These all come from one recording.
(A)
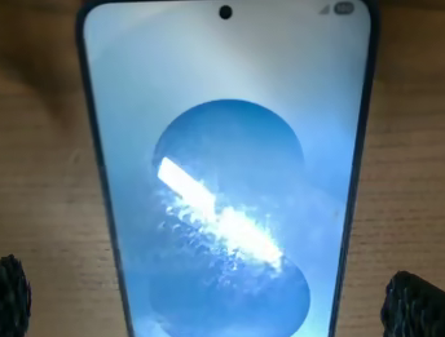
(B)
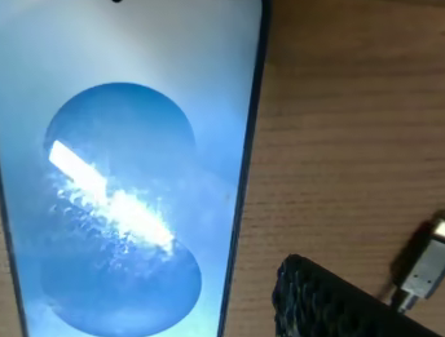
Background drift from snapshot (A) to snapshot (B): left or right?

left

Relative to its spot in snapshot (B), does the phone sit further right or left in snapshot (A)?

right

